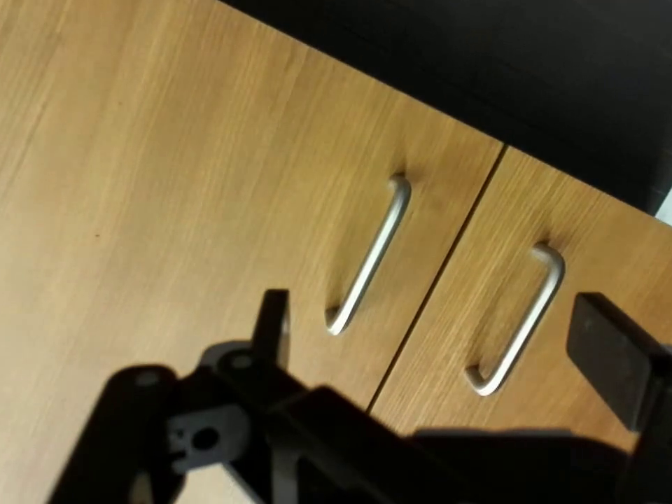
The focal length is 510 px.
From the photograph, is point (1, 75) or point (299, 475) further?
point (1, 75)

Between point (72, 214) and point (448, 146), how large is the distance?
0.745 feet

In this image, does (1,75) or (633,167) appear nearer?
(1,75)

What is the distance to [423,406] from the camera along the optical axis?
0.35 metres

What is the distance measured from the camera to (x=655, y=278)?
34.6 cm

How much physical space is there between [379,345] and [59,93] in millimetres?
241

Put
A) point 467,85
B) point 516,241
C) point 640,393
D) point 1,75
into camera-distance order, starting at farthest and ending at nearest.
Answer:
point 467,85 > point 516,241 > point 1,75 > point 640,393

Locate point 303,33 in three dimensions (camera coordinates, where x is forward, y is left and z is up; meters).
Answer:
(0.583, 0.037, 0.249)

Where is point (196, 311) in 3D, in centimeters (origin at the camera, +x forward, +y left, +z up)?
(32.2, 8.8, -3.8)

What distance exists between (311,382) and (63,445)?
16.5 centimetres

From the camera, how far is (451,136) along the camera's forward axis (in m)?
0.31

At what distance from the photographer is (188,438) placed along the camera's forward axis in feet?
0.36

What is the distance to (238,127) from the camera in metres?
0.30

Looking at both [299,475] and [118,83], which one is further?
[118,83]

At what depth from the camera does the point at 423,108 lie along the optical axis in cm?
30.8

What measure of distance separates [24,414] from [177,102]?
21.9cm

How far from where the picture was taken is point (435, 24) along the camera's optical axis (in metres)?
0.60

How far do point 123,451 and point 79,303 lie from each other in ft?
0.84

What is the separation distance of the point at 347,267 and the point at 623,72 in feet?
1.71

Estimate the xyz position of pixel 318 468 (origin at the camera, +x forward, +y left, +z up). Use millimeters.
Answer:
(84, 3, -36)

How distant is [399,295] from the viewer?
33.1cm

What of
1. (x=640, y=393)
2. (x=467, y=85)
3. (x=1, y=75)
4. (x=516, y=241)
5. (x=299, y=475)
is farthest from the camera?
(x=467, y=85)

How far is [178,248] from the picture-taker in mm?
312
